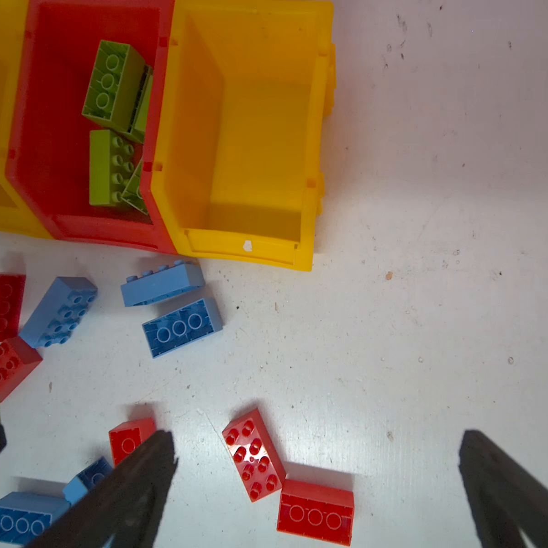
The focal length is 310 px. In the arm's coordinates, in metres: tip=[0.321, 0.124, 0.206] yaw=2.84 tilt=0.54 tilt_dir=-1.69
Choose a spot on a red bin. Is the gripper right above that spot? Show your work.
Red bin: pixel (53, 223)
Spot straight below the gripper: (333, 344)
Error right in the image ≈ -0.241 m
Error up in the image ≈ 0.103 m
Image right, in the arm's axes = (cos(yaw), sin(yaw)) = (cos(2.84), sin(2.84)) = (-0.955, 0.297)
Image up, in the arm's axes = (-sin(yaw), cos(yaw)) = (-0.297, -0.955)
Move = error right × image right + error up × image up = -0.241 × (-0.955, 0.297) + 0.103 × (-0.297, -0.955) = (0.200, -0.170) m
Target = tip + move = (0.321, 0.124) + (0.200, -0.170) = (0.521, -0.046) m
Length of the move = √(0.200² + (-0.170)²) = 0.262 m
Lined up (within 0.02 m)? 0.262 ≥ 0.02, so no
